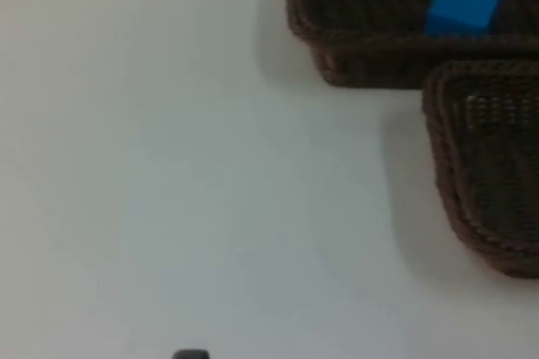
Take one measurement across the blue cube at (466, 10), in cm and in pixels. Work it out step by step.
True size ≈ 5.2 cm
Endpoints: (430, 5), (494, 15)
Size in pixels = √((494 - 430)² + (15 - 5)²) = 65 px
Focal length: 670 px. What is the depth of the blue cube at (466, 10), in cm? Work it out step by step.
Depth = focal length × true size / size in pixels = 670 × 5.2 / 65 = 53.6 cm
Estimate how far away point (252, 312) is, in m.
0.455
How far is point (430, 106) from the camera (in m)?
0.495
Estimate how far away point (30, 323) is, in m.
0.454
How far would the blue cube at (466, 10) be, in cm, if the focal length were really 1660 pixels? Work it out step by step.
Depth = focal length × true size / size in pixels = 1660 × 5.2 / 65 = 132.8 cm
